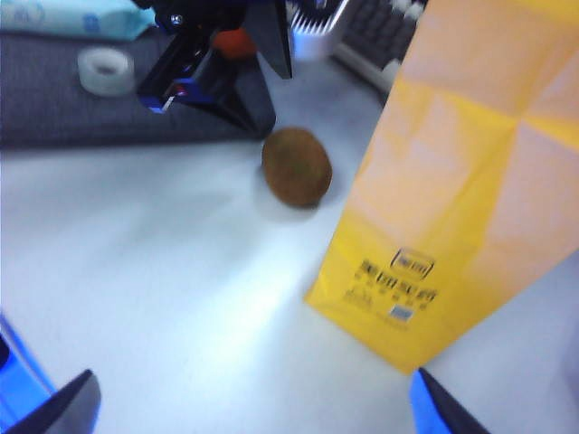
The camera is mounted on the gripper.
How wide does the hand have to open to take the kiwifruit?
a) 4 centimeters
b) 6 centimeters
Answer: b)
Tell me how far it is between the bag located at (469, 180) and the kiwifruit located at (296, 166).
a) 19 centimeters
b) 31 centimeters
c) 52 centimeters
d) 87 centimeters
Answer: a)
Tell which is farther away: the bag or the kiwifruit.
a) the kiwifruit
b) the bag
Answer: a)
